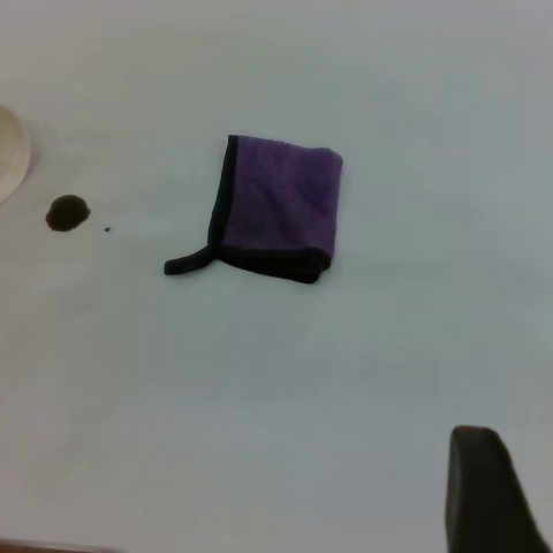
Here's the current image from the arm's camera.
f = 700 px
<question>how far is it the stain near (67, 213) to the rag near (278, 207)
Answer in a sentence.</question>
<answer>I'd say 17.5 centimeters.</answer>
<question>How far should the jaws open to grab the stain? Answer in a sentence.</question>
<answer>I'd put it at 3.5 centimeters.</answer>
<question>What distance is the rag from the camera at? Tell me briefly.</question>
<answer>About 57.4 centimeters from the camera.</answer>
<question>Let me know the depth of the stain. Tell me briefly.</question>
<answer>Looks like 58.4 centimeters.</answer>
